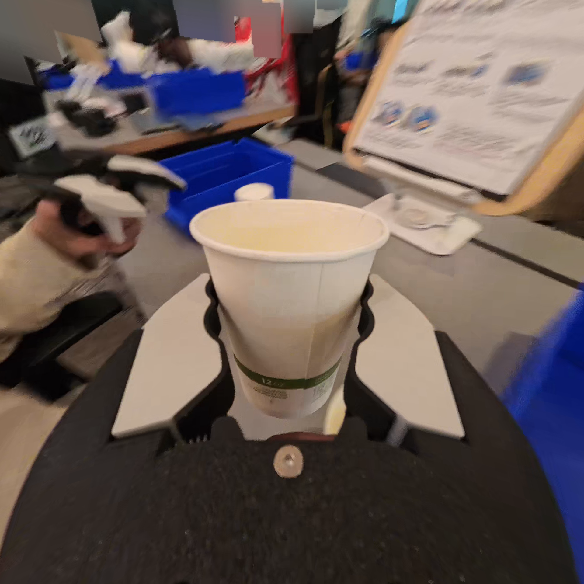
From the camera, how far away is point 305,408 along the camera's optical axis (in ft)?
0.45

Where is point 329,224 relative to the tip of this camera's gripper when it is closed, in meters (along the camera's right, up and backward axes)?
(0.022, 0.029, 0.004)

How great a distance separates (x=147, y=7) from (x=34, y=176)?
156.40 inches

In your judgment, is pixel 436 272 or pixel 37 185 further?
pixel 436 272

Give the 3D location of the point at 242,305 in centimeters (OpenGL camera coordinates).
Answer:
(-2.0, -0.5, -9.9)

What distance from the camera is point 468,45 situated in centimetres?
36.4

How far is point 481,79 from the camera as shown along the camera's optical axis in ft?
1.17

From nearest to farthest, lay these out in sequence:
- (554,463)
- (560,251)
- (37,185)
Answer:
(37,185)
(554,463)
(560,251)

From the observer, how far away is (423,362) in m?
0.08

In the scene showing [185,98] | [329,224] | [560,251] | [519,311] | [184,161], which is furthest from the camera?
[185,98]

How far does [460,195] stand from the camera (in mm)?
372

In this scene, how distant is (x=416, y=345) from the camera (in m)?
0.08

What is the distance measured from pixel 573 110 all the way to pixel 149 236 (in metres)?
0.71

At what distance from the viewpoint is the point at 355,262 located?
0.290 feet

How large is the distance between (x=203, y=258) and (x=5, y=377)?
0.34 metres

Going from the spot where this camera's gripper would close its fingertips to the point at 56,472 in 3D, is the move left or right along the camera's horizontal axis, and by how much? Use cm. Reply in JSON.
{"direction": "left", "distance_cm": 4.8}

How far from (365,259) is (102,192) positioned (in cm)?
25.9

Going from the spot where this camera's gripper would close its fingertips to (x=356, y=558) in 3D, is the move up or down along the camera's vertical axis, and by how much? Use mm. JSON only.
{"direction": "down", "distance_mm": 51}

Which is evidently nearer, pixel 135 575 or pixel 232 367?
pixel 135 575

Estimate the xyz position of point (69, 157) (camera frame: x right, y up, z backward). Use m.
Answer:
(-0.241, 0.145, -0.264)

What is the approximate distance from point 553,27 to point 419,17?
193 mm

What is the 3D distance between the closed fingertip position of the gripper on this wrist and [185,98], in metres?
0.98

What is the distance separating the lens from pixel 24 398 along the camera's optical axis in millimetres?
323

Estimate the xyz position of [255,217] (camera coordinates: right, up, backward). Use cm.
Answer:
(-2.1, 4.3, -14.2)

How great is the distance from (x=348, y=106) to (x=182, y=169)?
3.91 metres

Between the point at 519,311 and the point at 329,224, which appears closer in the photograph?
the point at 329,224

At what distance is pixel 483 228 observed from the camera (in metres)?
0.54
